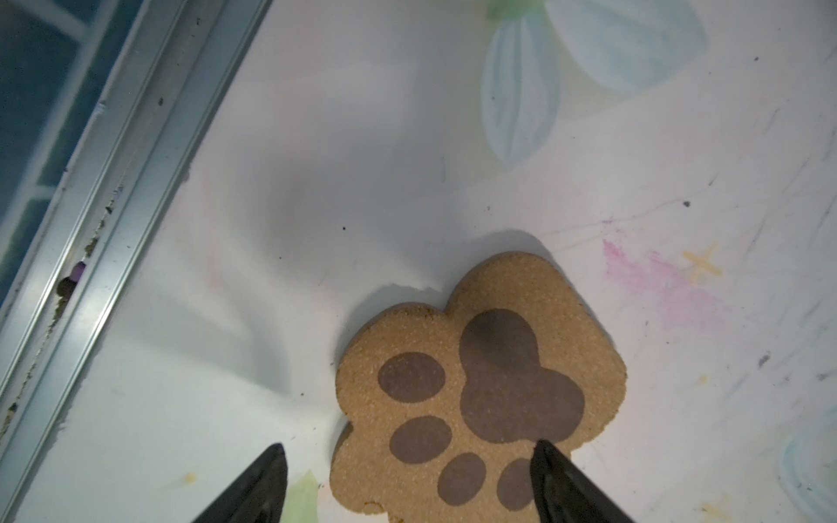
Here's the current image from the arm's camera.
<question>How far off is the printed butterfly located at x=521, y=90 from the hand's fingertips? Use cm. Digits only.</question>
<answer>11.7</answer>
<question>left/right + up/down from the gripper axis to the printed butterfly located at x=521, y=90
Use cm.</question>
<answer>right by 3.9; up by 9.6</answer>
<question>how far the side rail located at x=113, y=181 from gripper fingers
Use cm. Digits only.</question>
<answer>12.1</answer>
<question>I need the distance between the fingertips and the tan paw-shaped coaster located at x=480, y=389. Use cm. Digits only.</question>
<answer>4.0</answer>
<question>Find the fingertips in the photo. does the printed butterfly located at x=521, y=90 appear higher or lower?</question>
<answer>higher</answer>
